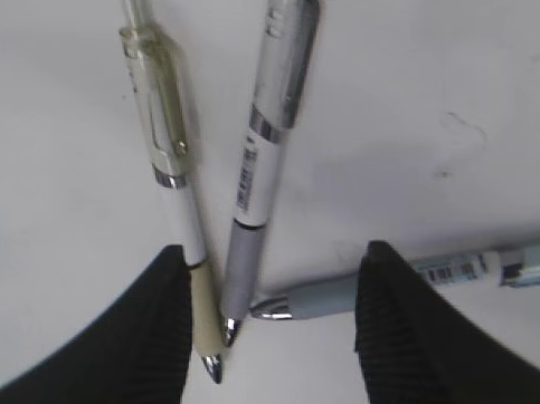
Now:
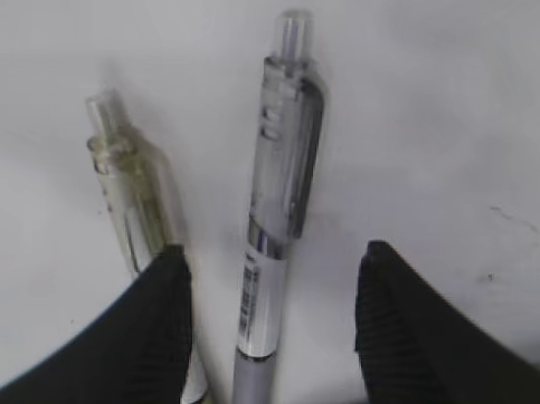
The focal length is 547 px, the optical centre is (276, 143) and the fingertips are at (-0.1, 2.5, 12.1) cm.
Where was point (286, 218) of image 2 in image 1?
[282, 109]
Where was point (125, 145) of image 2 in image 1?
[151, 36]
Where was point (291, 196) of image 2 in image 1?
[287, 91]
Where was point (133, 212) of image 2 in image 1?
[155, 94]
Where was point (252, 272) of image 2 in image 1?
[251, 152]
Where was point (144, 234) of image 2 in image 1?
[164, 114]
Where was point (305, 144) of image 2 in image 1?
[302, 46]
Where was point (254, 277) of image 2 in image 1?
[253, 156]
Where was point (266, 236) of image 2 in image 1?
[265, 123]
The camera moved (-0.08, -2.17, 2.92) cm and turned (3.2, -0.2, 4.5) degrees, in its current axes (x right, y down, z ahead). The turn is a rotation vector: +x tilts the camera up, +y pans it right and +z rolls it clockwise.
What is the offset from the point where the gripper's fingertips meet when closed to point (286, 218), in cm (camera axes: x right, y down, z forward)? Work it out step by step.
In image 1: (282, 109)
Lens distortion: small
With the camera's turn undone = (282, 109) rotated by (-3.2, 0.2, -4.5) degrees = (282, 139)
Shift in y = 139 − 218 = -79 px
Pixels from centre = 139 − 143 = -4 px
Depth = (focal length × move down − pixels from centre × move ahead) / shift = (547 × (-2.17) − (-4) × 2.92) / (-79) = (-1186.99 − (-11.68)) / (-79) = -1175.31 / (-79) = 14.9 cm
Right of the camera = (x − centre x) × depth / focal length = (286 − 276) × 14.9 / 547 = 0.3 cm
Down from the camera = (y − centre y) × depth / focal length = (218 − 143) × 14.9 / 547 = 2.0 cm
Offset = (right, down, depth) − fingertips = (0.3, 2.0, 14.9) − (-0.1, 2.5, 12.1) = (0.4, -0.5, 2.8) cm
Would closing now pinch that exact spot? no
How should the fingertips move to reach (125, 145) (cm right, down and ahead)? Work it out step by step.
In image 1: (151, 36)
Lens distortion: small
With the camera's turn undone = (151, 36) rotated by (-3.2, 0.2, -4.5) degrees = (147, 77)
Shift in y = 77 − 145 = -68 px
Pixels from centre = 77 − 143 = -66 px
Depth = (focal length × move down − pixels from centre × move ahead) / shift = (547 × (-2.17) − (-66) × 2.92) / (-68) = (-1186.99 − (-192.72)) / (-68) = -994.27 / (-68) = 14.6 cm
Right of the camera = (x − centre x) × depth / focal length = (125 − 276) × 14.6 / 547 = -4.0 cm
Down from the camera = (y − centre y) × depth / focal length = (145 − 143) × 14.6 / 547 = 0.1 cm
Offset = (right, down, depth) − fingertips = (-4.0, 0.1, 14.6) − (-0.1, 2.5, 12.1) = (-3.9, -2.4, 2.5) cm
Would closing now pinch that exact spot? no
